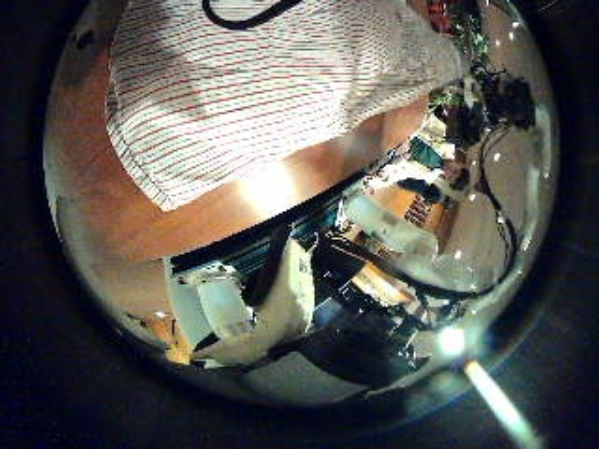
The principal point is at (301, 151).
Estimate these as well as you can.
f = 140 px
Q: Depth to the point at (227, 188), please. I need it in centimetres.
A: ~12.3 cm
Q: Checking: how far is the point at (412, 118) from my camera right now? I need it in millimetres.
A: ~427 mm
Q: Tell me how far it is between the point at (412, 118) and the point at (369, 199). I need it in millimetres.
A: ~333 mm
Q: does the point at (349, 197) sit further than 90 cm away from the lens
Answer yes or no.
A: no
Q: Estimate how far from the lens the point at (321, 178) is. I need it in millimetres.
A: ~205 mm
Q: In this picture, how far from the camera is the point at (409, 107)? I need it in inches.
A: ~14.2 in
